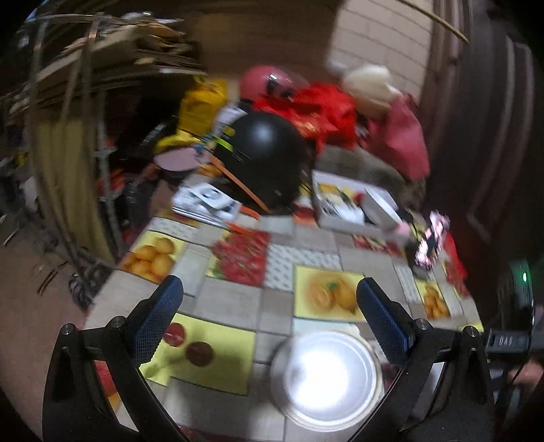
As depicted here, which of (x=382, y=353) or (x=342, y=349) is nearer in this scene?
(x=342, y=349)

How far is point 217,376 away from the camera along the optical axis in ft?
0.720

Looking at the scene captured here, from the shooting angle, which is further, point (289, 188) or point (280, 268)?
point (289, 188)

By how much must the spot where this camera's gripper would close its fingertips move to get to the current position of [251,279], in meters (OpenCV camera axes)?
(-0.032, 0.066, 0.236)

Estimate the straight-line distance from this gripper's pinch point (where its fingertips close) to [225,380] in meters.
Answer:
0.203

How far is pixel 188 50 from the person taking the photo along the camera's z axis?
702 mm

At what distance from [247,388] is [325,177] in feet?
2.067

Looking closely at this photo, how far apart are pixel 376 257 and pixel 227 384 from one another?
17.05 inches

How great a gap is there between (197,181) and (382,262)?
56.0 cm

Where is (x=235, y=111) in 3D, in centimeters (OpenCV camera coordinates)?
(-14.6, -47.6, 80.4)

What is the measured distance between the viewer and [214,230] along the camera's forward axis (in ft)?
1.489

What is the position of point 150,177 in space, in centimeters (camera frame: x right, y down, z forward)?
(-57.1, -21.7, 87.3)

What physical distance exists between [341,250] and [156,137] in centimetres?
86.2

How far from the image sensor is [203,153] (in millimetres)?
834

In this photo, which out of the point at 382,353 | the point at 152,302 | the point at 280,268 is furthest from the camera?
the point at 280,268

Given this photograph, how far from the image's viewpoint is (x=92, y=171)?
1.868 ft

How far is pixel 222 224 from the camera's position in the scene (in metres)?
0.456

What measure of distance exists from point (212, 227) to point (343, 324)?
1.099 feet

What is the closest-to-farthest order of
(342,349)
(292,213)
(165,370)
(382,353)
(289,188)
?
(165,370)
(342,349)
(382,353)
(289,188)
(292,213)

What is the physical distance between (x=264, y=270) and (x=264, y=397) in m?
0.230

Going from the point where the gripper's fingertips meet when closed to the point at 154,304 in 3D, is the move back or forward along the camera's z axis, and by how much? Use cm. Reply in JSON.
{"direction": "back", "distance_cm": 5.0}

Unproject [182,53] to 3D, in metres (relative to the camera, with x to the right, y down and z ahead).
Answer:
(-0.400, -0.776, 0.664)

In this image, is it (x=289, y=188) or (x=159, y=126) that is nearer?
(x=289, y=188)

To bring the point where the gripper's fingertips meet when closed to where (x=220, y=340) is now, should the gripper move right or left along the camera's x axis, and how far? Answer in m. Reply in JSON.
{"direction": "left", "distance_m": 0.071}

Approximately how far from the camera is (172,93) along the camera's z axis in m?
0.841

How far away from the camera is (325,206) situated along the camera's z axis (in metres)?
0.531

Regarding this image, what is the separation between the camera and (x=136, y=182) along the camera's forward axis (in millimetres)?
867
